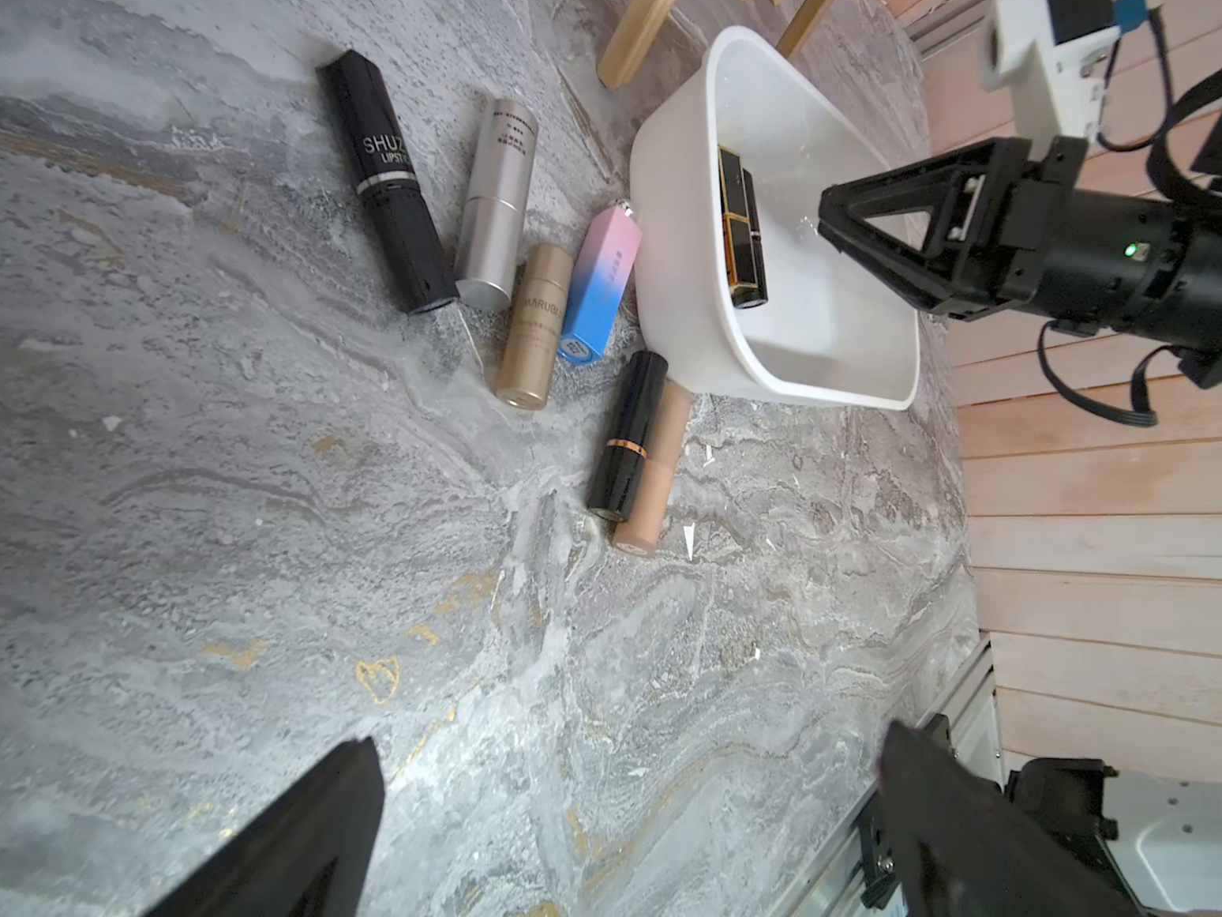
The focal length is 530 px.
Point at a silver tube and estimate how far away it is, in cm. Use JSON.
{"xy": [508, 132], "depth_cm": 20.4}
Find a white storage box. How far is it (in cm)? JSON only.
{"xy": [824, 346], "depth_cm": 40.2}
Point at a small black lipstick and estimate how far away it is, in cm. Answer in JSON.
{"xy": [392, 201], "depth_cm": 17.6}
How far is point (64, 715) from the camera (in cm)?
12.7
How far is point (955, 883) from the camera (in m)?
0.08
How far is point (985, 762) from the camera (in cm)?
61.8
